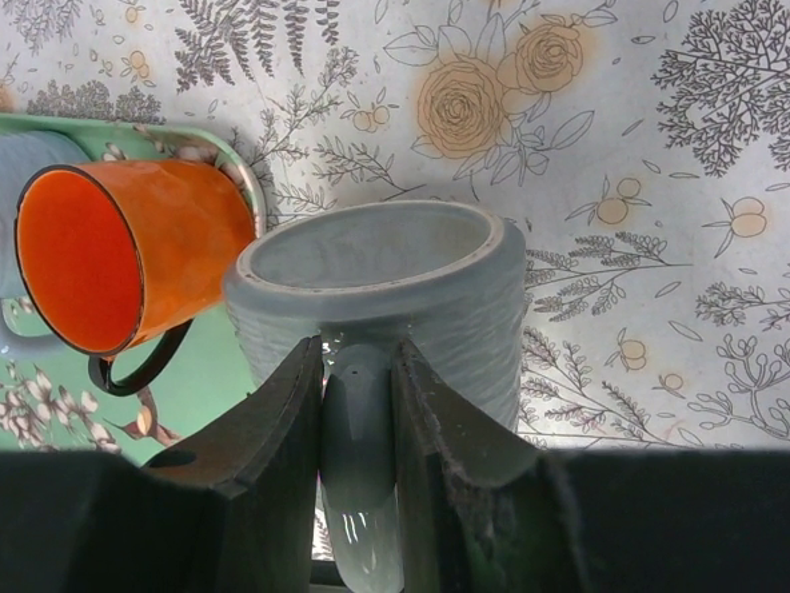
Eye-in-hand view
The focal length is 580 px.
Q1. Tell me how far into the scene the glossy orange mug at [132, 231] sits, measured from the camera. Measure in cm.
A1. It's 24.0 cm away.

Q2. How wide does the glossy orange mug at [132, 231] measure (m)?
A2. I'd say 0.096 m.

